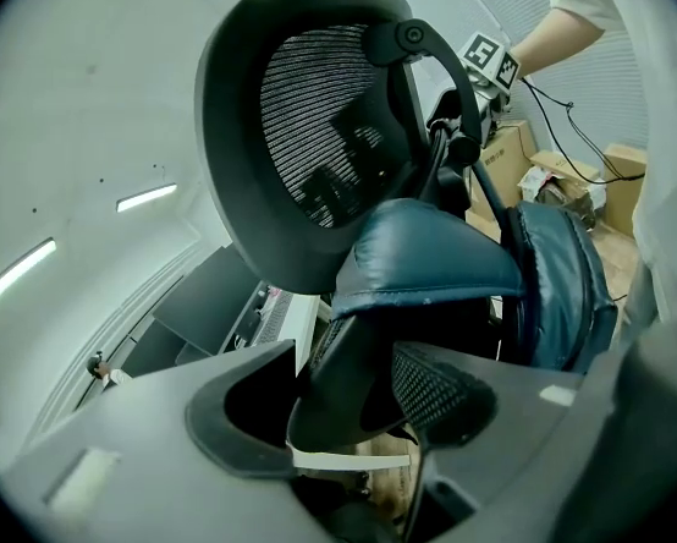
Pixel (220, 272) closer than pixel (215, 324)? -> No.
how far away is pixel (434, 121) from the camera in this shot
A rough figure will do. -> The depth is 26 centimetres.
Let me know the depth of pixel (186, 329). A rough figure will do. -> Close to 56 centimetres.
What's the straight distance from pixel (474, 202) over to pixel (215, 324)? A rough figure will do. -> It's about 186 centimetres.
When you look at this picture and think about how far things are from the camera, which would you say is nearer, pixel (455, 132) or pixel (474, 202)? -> It's pixel (455, 132).
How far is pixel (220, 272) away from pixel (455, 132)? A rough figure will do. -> Around 101 centimetres.
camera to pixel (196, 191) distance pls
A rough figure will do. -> About 301 centimetres from the camera.
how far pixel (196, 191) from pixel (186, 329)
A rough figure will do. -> Close to 386 centimetres.
